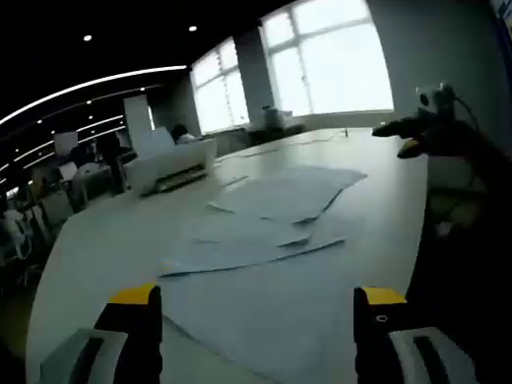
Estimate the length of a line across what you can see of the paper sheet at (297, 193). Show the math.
Real size ~ 33.6 cm
Opposite edges: (217, 207), (350, 185)
Size in pixels = sqrt((350 - 217)**2 + (207 - 185)**2) = 135 px
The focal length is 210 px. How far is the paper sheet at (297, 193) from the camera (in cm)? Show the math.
Distance = focal length * real size / size in pixels = 210 * 33.6 / 135 = 52.3 cm
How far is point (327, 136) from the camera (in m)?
1.427
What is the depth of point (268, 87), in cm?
287.3
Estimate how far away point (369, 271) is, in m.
0.212
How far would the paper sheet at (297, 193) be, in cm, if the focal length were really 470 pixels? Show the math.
Distance = focal length * real size / size in pixels = 470 * 33.6 / 135 = 117.0 cm
